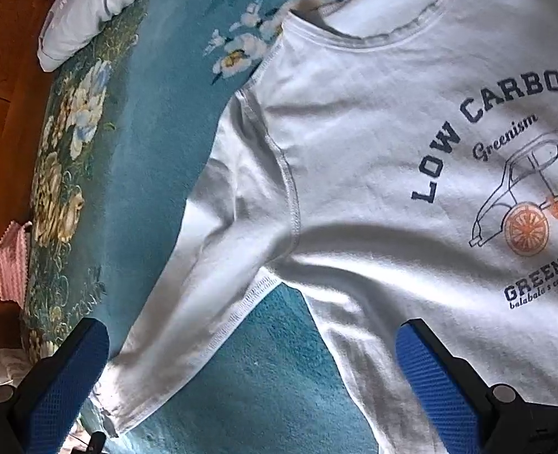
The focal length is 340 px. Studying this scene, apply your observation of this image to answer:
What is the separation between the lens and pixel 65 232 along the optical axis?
51.9 centimetres

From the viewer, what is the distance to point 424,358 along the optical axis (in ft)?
0.303

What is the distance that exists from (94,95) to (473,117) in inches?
23.53

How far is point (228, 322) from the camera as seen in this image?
25.5 centimetres

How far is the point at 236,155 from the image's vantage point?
0.854 ft

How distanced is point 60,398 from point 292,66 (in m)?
0.253

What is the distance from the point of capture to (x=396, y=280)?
0.178 m

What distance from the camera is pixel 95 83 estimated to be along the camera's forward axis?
531mm

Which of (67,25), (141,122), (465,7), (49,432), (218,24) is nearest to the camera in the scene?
(49,432)

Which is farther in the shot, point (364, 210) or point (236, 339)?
point (236, 339)

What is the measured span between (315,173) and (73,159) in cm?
51.9

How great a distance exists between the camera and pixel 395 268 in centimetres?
17.9

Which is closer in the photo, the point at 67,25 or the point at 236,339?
the point at 236,339

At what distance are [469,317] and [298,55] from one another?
0.213 meters

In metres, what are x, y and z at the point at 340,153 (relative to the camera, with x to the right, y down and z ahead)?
(0.041, -0.048, 0.216)

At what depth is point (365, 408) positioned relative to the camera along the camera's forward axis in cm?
16.1

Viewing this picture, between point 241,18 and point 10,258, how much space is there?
76.5cm

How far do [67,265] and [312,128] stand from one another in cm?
48.6

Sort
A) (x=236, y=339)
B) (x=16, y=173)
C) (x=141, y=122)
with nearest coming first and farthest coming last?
(x=236, y=339)
(x=141, y=122)
(x=16, y=173)

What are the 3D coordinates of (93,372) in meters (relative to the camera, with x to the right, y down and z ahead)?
(-0.056, 0.045, 0.086)

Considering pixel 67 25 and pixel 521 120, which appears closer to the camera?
pixel 521 120

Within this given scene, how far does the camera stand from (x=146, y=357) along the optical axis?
12.50 inches

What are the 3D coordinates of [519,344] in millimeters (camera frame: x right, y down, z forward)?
(123, 59, 133)
